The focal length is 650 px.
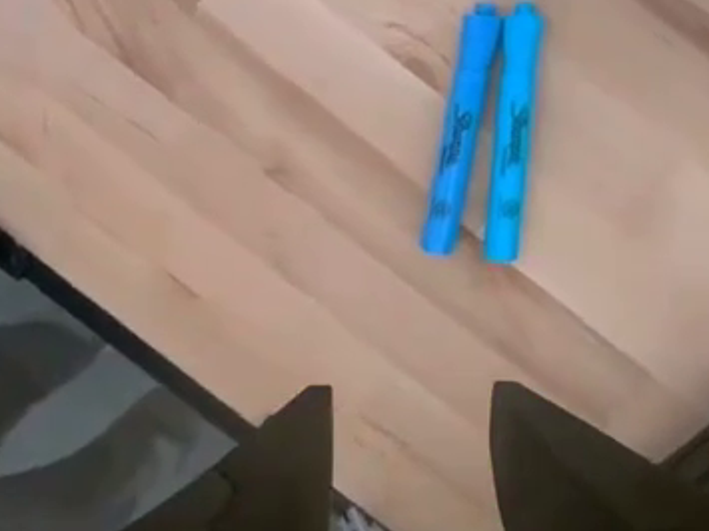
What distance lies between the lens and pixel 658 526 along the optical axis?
60 millimetres

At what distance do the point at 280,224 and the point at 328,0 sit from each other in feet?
0.399

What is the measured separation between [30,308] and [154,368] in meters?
0.102

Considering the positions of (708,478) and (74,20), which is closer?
(708,478)

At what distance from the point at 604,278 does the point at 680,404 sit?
8.3cm

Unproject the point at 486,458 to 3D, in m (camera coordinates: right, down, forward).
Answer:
(0.080, 0.117, 0.389)

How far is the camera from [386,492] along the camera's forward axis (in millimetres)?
417

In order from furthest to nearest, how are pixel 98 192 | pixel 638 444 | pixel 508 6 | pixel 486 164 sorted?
pixel 98 192 → pixel 638 444 → pixel 486 164 → pixel 508 6

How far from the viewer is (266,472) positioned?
7.1 centimetres

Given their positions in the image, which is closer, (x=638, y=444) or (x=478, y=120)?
(x=478, y=120)

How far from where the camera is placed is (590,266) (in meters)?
0.335

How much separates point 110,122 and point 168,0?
7.9cm

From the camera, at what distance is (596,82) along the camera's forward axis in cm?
30.8

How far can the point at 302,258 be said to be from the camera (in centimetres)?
37.9

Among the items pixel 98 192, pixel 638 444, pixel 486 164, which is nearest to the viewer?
pixel 486 164

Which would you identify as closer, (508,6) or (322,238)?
(508,6)

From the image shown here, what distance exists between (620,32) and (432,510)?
0.970 feet

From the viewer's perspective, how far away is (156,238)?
0.402m

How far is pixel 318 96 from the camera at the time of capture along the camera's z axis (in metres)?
0.346

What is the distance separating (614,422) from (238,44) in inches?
11.47

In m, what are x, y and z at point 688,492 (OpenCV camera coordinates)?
(0.035, 0.024, 0.067)

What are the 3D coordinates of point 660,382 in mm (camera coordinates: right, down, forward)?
(164, 63, 344)

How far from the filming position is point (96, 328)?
1.437 ft
